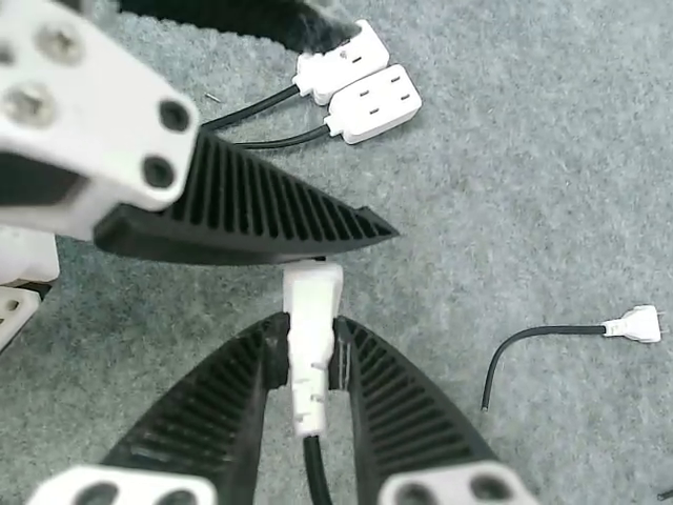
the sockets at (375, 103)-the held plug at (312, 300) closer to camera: the held plug
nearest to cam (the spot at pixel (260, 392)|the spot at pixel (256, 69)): the spot at pixel (260, 392)
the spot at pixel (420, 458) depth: 83 millimetres
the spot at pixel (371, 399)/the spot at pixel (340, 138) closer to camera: the spot at pixel (371, 399)
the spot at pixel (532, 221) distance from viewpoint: 309 millimetres
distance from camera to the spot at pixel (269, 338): 120 millimetres
